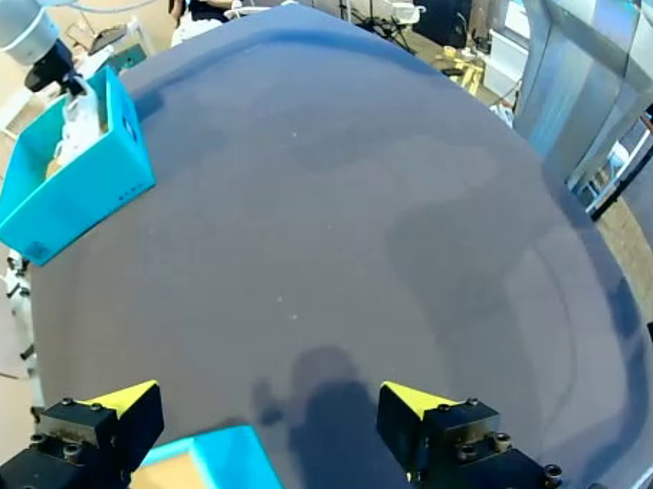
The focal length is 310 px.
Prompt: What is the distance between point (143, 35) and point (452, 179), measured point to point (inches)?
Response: Approximately 88 inches

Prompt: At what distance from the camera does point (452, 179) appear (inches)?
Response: Approximately 17 inches

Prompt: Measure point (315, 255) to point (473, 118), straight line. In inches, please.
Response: Approximately 16 inches

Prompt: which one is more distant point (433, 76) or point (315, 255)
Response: Point (433, 76)

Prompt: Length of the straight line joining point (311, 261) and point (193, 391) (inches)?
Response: Approximately 9 inches

